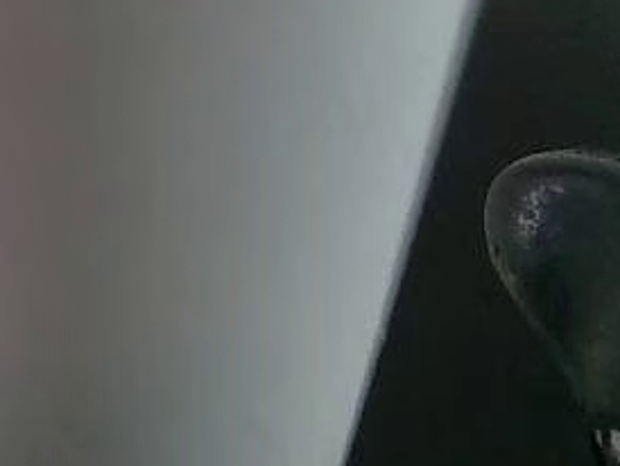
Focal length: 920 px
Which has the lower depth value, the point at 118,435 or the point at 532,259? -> the point at 118,435
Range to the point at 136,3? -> 2.0 inches
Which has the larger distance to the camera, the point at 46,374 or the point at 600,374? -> the point at 600,374
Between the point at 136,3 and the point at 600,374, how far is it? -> 2.2 inches
